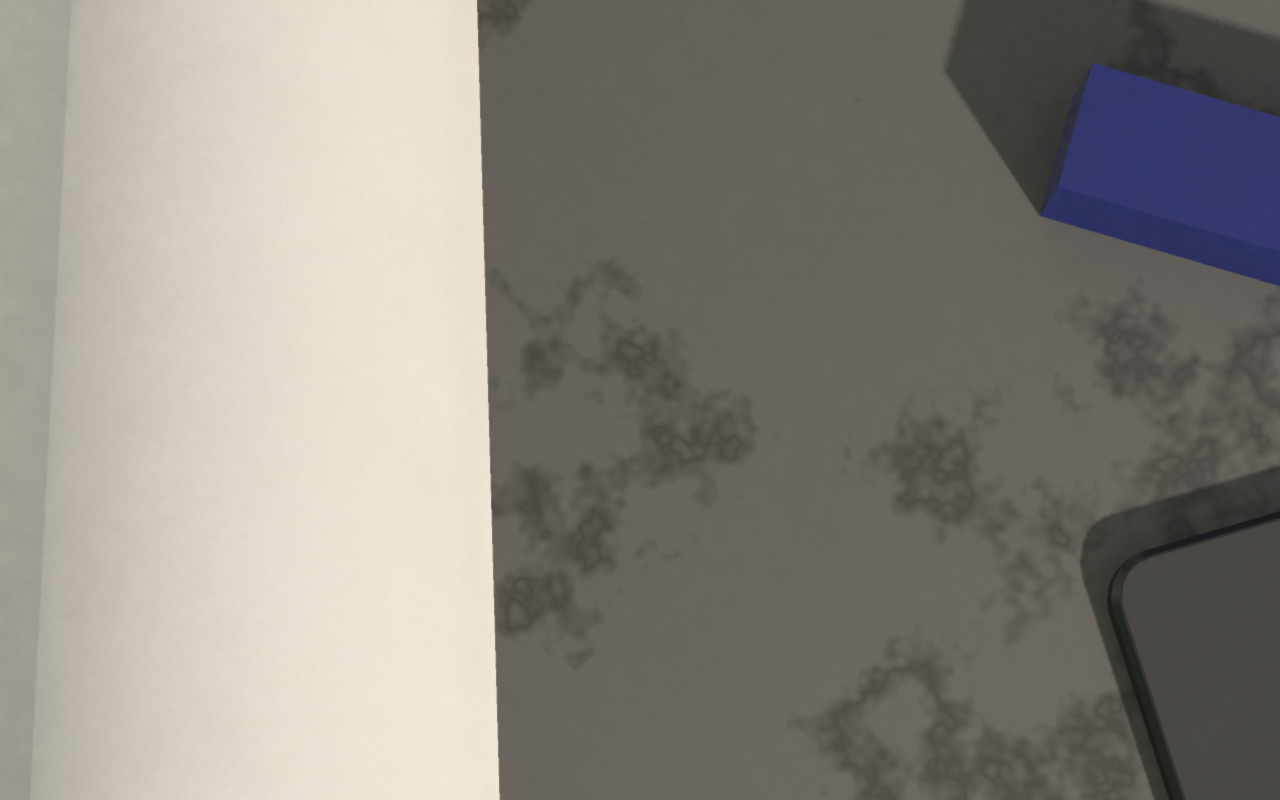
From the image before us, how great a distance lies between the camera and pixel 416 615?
31.1cm

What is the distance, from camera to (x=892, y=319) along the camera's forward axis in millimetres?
603

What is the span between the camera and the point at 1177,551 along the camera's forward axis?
23.09 inches

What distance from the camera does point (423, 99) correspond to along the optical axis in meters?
0.34

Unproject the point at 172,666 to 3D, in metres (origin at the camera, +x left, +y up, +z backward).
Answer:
(0.050, -0.028, -0.292)

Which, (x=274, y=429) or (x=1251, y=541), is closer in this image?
(x=274, y=429)

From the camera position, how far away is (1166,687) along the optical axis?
58.1 cm

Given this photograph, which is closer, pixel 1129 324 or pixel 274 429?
pixel 274 429

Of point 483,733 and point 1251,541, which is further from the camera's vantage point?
point 1251,541

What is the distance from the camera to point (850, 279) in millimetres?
605

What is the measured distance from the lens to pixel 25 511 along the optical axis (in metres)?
0.30

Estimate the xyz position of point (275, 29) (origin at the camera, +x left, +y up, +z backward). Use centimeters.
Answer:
(4.4, 4.5, -33.2)

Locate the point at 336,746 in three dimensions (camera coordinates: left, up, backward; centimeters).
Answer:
(3.3, -3.7, -29.4)

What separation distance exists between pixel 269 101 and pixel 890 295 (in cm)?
29.5

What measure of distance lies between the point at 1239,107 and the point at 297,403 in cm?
33.0

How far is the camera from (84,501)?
30.0 cm

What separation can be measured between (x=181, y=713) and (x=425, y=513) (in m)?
0.04

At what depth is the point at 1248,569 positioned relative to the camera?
0.59 meters

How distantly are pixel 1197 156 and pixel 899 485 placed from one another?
0.10 metres

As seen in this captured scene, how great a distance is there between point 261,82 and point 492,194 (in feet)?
0.92

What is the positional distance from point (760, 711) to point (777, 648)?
0.01 metres
